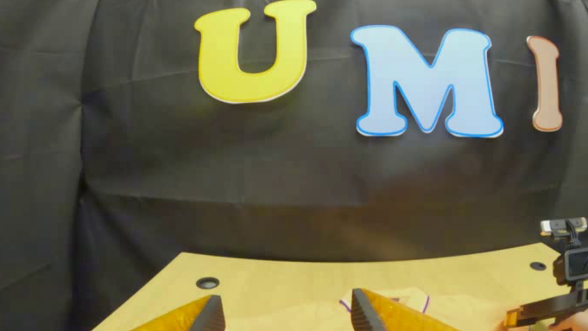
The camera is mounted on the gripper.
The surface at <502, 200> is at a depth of 64.0 centimetres.
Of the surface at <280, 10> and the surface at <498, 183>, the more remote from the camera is the surface at <280, 10>.
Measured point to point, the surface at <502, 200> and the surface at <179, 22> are 124.9 centimetres apart.
